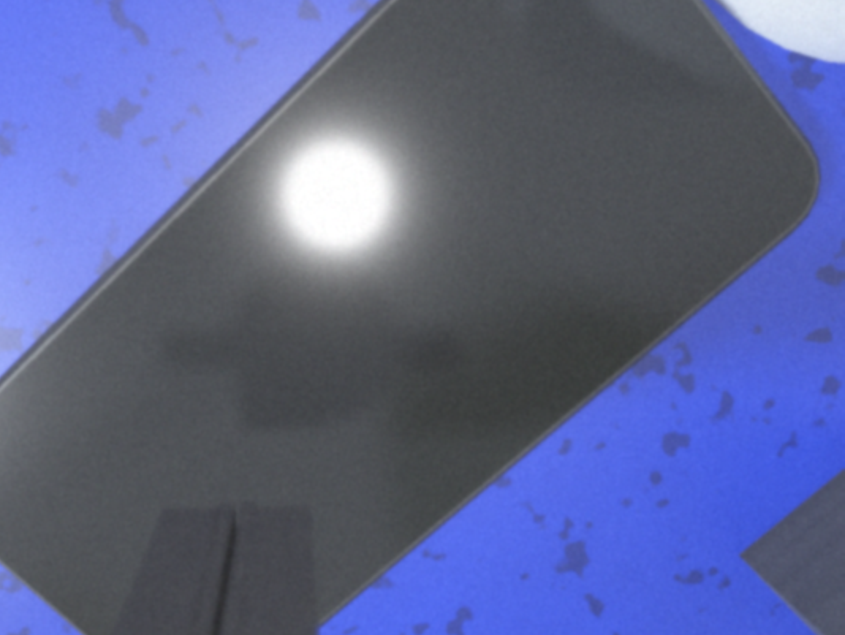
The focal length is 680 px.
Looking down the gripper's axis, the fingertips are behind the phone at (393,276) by three centimetres.
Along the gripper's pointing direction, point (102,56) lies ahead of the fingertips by five centimetres.
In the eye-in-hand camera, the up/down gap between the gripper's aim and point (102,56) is six centimetres up.
